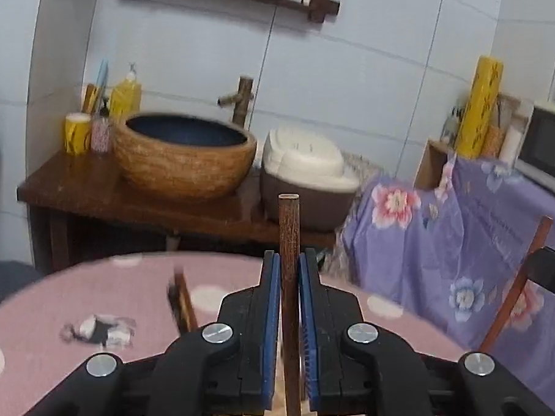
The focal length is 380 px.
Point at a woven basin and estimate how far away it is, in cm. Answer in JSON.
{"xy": [184, 153], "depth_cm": 80.0}
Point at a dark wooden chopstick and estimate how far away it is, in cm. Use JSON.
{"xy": [289, 226], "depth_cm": 11.9}
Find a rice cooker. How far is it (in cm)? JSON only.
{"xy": [306, 176], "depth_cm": 81.2}
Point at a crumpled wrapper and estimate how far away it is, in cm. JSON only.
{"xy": [100, 330], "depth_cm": 42.7}
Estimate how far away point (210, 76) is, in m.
1.17
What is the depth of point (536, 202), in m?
0.85
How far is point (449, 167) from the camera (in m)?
1.20
